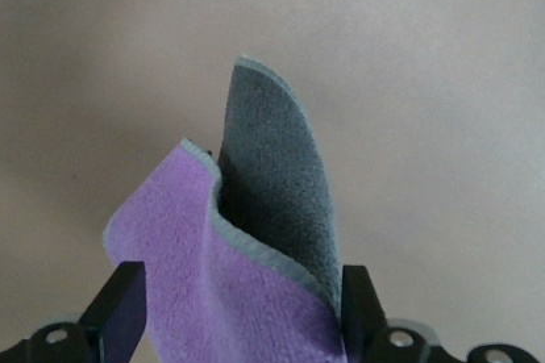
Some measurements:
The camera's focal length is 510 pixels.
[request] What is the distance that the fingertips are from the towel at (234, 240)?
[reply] 27 millimetres
